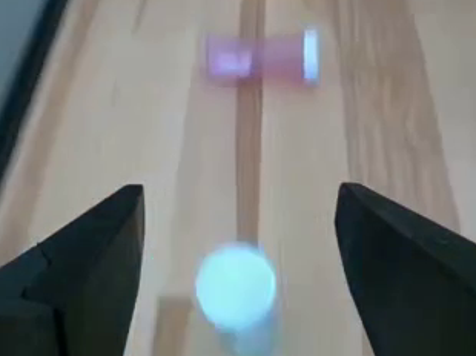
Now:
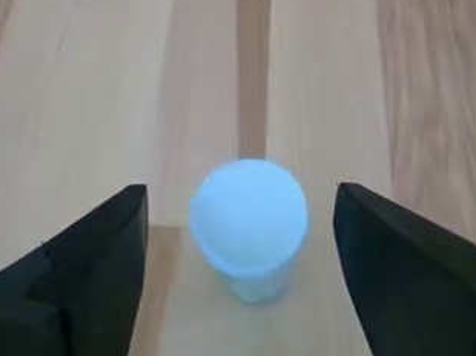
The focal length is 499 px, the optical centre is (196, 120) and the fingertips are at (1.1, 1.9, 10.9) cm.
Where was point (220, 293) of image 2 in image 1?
[221, 351]
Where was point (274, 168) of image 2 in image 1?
[257, 257]
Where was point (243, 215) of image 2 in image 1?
[233, 286]
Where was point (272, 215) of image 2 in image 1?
[253, 286]
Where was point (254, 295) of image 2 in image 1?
[248, 350]
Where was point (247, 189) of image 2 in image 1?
[238, 268]
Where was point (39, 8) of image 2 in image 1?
[80, 119]
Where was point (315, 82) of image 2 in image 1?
[296, 180]
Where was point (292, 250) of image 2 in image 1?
[272, 301]
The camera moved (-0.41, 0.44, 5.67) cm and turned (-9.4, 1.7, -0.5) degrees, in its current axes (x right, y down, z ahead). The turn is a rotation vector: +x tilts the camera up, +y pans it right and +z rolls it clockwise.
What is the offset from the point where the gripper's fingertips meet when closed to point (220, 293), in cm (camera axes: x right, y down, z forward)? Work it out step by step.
Same point in image 1: (221, 351)
Lens distortion: small
Corrected for the turn = (221, 351) rotated by (9.4, -1.7, 0.5) degrees = (204, 258)
Disparity in y = 258 − 293 = -35 px
Pixels from centre = 258 − 120 = 138 px
Depth = (focal length × move down − pixels from centre × move ahead) / disparity = (499 × 0.44 − 138 × 5.67) / (-35) = (219.56 − 782.46) / (-35) = -562.9 / (-35) = 16.1 cm
Right of the camera = (x − centre x) × depth / focal length = (220 − 196) × 16.1 / 499 = 0.8 cm
Down from the camera = (y − centre y) × depth / focal length = (293 − 120) × 16.1 / 499 = 5.6 cm
Offset = (right, down, depth) − fingertips = (0.8, 5.6, 16.1) − (1.1, 1.9, 10.9) = (-0.3, 3.7, 5.2) cm
Between the fingers? no
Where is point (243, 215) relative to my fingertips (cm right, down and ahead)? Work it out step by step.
Same point in image 1: (233, 286)
Lens distortion: small
Corrected for the turn = (233, 286) rotated by (9.4, -1.7, 0.5) degrees = (216, 199)
Disparity in x = 216 − 243 = -27 px
Pixels from centre = 216 − 196 = 20 px
Depth = (focal length × move right − pixels from centre × move ahead) / disparity = (499 × (-0.41) − 20 × 5.67) / (-27) = (-204.59 − 113.4) / (-27) = -317.99 / (-27) = 11.8 cm
Right of the camera = (x − centre x) × depth / focal length = (243 − 196) × 11.8 / 499 = 1.1 cm
Down from the camera = (y − centre y) × depth / focal length = (215 − 120) × 11.8 / 499 = 2.2 cm
Offset = (right, down, depth) − fingertips = (1.1, 2.2, 11.8) − (1.1, 1.9, 10.9) = (0.0, 0.3, 0.9) cm
Between the fingers? maybe
